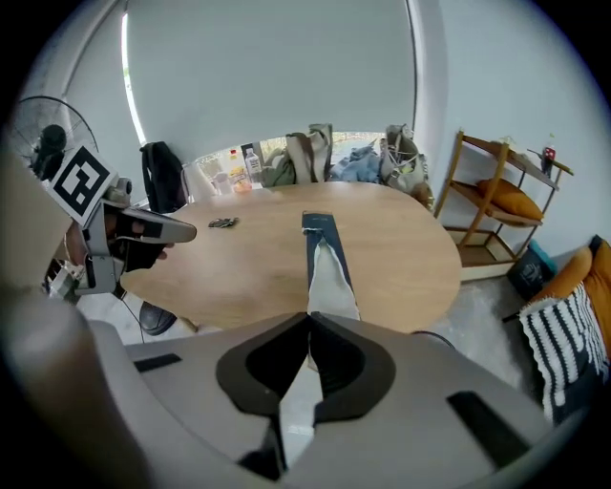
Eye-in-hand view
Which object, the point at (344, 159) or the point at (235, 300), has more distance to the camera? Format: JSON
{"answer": "point at (344, 159)"}
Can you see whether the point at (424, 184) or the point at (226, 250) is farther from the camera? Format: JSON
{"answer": "point at (424, 184)"}
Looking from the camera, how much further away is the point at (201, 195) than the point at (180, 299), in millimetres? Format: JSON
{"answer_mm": 391}
